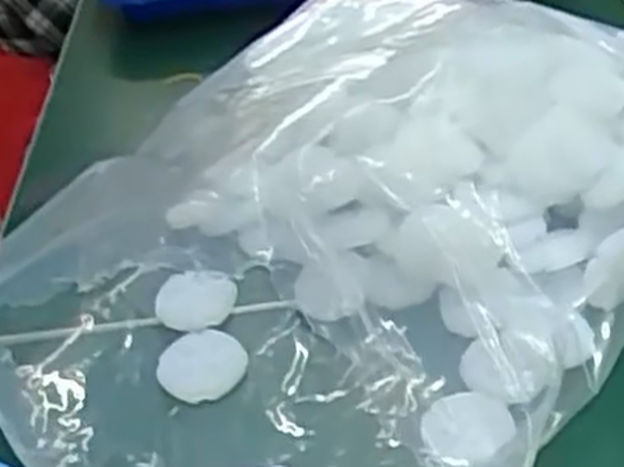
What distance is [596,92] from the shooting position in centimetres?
42.8

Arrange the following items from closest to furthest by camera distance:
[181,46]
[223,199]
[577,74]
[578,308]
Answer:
1. [578,308]
2. [577,74]
3. [223,199]
4. [181,46]

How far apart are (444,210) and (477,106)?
0.06m

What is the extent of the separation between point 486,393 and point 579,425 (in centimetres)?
3.8

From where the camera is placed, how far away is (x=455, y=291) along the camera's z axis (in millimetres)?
421

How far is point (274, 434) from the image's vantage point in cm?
38.3

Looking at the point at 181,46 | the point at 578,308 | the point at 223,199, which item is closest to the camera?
the point at 578,308

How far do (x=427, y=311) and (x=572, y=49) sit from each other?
135mm

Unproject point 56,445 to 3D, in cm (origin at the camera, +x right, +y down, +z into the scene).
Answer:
(-10.3, 8.5, 39.1)

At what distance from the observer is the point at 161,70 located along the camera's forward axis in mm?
668

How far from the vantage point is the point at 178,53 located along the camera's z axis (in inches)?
25.87

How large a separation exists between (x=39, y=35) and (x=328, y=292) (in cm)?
82.9

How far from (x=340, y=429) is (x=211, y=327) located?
8.4cm

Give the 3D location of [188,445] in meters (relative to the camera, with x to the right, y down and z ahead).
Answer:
(-0.049, 0.085, 0.386)

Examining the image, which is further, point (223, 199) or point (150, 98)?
point (150, 98)

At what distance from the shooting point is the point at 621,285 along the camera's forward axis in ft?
1.31

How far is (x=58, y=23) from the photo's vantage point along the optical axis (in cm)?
112.0

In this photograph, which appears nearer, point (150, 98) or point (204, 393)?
point (204, 393)

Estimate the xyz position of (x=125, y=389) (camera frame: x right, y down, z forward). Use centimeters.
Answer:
(-8.0, 6.7, 41.6)

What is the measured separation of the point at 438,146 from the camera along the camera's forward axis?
479 millimetres

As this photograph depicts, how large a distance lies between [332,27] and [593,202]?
166mm

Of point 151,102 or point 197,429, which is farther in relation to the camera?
point 151,102

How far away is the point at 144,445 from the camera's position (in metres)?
0.39
